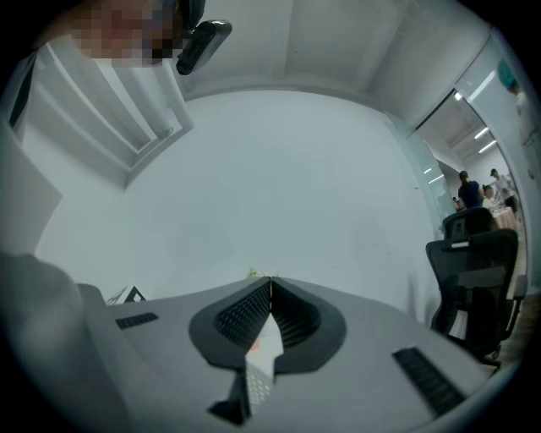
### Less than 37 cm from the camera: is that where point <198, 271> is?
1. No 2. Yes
1.

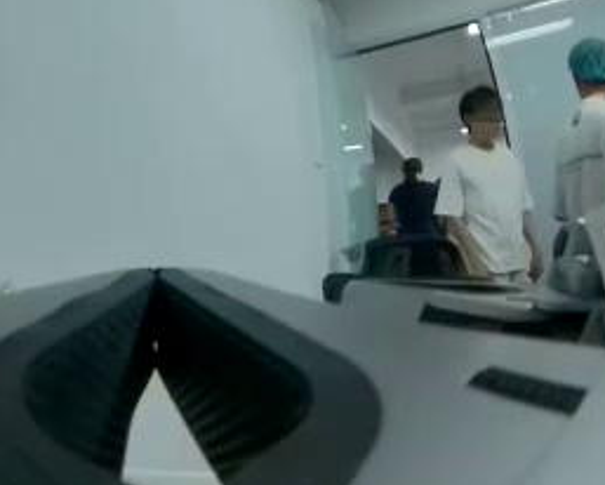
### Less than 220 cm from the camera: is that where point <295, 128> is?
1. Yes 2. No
1.

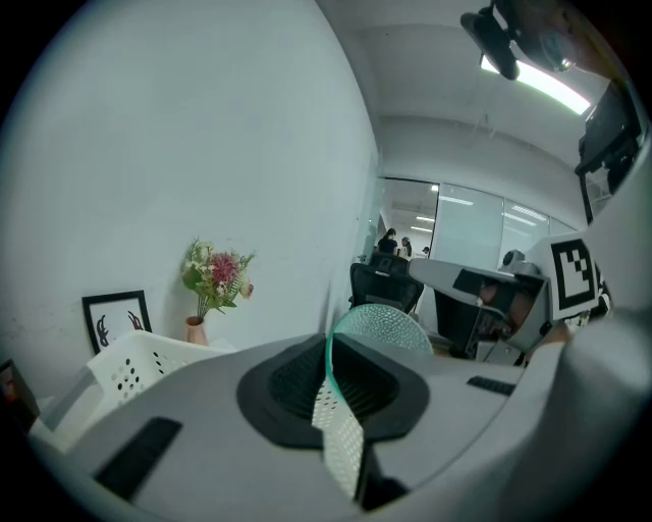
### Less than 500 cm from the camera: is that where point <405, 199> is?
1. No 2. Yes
2.

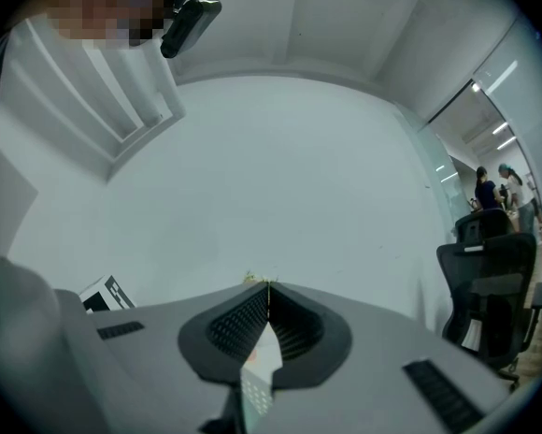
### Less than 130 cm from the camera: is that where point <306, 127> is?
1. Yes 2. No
1.

